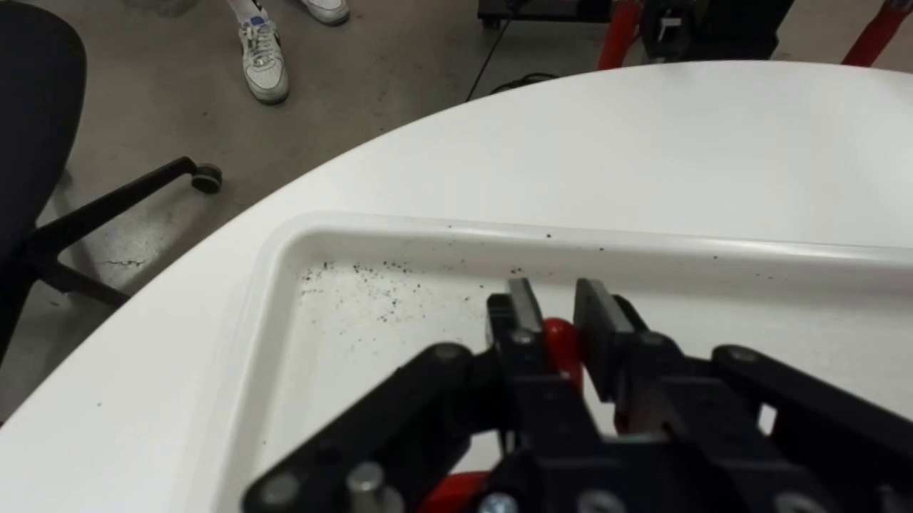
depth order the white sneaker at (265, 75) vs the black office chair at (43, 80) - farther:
The white sneaker
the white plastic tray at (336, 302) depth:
10.9 in
